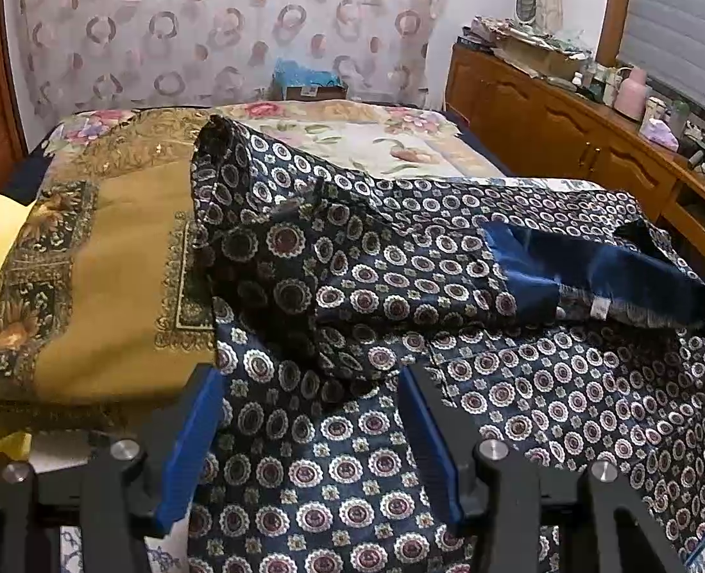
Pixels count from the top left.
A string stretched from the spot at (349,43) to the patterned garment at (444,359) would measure 2.048 m.
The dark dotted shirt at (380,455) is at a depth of 0.188 m.
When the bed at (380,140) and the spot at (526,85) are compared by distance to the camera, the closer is the bed at (380,140).
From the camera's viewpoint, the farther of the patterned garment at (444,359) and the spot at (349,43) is the spot at (349,43).
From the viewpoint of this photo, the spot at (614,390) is 0.232 m away.
